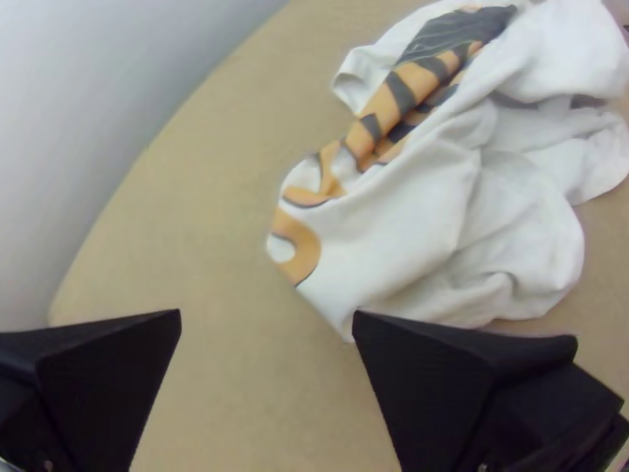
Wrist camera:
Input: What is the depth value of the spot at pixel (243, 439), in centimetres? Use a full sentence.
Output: Seen from the camera, the spot at pixel (243, 439) lies at a depth of 22 centimetres.
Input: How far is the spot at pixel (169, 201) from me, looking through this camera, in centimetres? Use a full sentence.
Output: From the lens, the spot at pixel (169, 201) is about 36 centimetres away.
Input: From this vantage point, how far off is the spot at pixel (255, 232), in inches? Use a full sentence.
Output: Measured from the camera, the spot at pixel (255, 232) is 12 inches away.
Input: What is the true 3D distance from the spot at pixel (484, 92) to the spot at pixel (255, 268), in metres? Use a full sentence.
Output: The distance from the spot at pixel (484, 92) to the spot at pixel (255, 268) is 0.24 metres.
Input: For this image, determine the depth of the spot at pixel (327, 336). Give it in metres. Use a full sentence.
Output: The depth of the spot at pixel (327, 336) is 0.23 metres.
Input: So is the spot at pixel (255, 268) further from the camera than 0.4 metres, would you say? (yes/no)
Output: no
